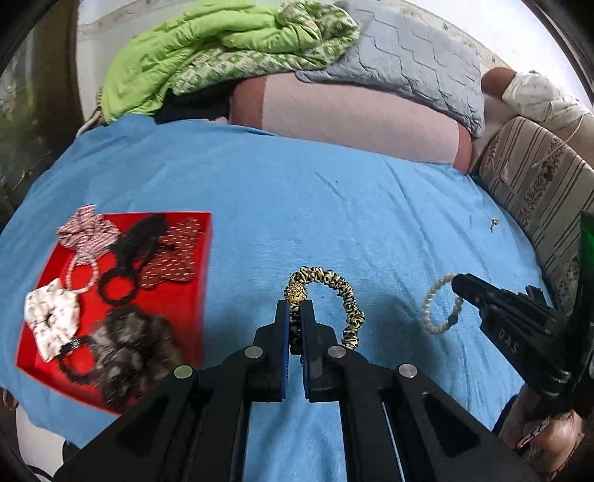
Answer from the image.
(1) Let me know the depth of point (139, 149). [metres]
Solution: around 0.407m
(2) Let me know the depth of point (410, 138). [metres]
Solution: around 0.560m
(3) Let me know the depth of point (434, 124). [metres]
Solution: around 0.534m
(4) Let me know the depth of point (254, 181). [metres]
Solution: around 0.380m
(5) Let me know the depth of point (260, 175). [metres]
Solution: around 0.394m
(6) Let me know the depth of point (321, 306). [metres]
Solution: around 0.240m
